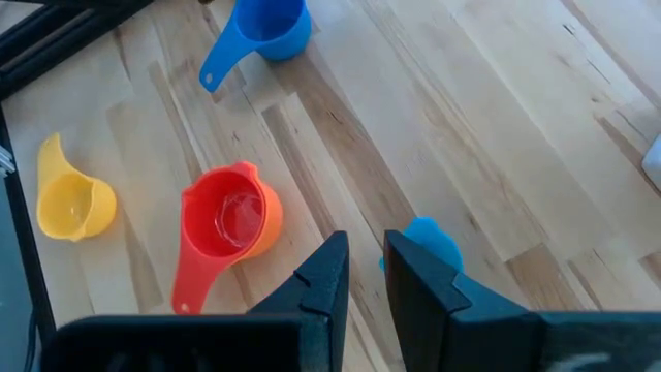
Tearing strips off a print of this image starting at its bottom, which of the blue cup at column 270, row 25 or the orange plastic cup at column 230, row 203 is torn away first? The orange plastic cup.
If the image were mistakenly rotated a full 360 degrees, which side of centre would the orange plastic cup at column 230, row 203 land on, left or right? Left.
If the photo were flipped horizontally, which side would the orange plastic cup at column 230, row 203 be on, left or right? Right.
